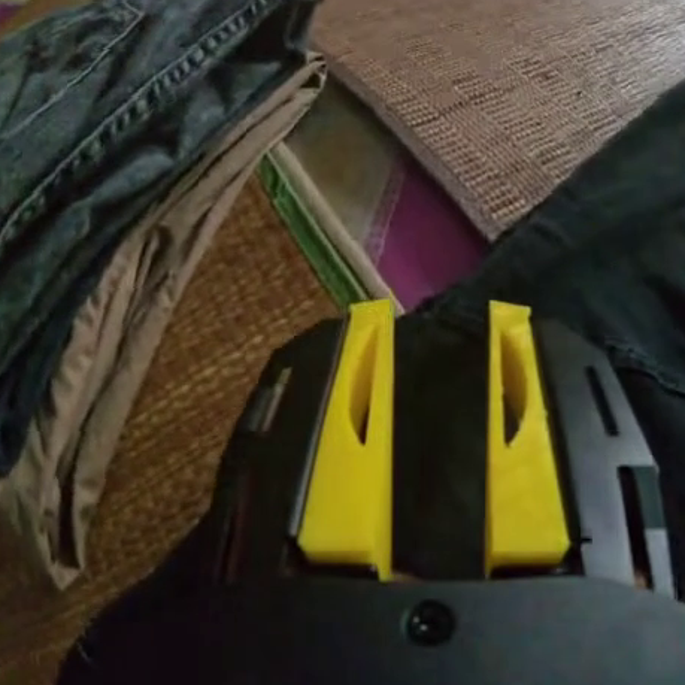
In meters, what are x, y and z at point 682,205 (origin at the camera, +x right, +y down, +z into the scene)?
(0.233, -0.093, 0.216)

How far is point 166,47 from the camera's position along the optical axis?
0.209 m

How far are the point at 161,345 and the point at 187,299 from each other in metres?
0.033

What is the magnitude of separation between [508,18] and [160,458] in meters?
0.513

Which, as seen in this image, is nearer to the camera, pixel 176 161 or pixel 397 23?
pixel 176 161

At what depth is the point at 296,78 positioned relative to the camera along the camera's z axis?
312 millimetres

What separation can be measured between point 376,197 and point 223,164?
0.114m

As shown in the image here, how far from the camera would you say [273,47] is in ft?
0.836

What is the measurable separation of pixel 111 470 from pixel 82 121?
19.2 cm

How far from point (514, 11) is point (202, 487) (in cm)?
53.6

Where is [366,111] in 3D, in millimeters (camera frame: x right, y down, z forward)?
(13, -196, 327)

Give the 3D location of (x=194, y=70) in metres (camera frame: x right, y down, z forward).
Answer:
(-0.097, -0.156, 0.217)

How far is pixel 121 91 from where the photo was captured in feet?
0.635

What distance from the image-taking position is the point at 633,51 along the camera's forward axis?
297 mm

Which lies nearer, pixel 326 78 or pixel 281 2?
pixel 281 2

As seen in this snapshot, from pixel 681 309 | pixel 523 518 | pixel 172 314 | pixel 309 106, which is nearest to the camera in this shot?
pixel 523 518

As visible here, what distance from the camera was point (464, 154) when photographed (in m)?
0.278

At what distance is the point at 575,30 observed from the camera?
324mm

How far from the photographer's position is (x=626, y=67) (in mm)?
289

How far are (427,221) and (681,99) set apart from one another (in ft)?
0.903

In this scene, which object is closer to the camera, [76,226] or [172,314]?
[76,226]

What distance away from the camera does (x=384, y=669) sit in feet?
0.149

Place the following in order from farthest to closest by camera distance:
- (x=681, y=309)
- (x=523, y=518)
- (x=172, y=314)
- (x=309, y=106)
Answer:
1. (x=309, y=106)
2. (x=172, y=314)
3. (x=681, y=309)
4. (x=523, y=518)
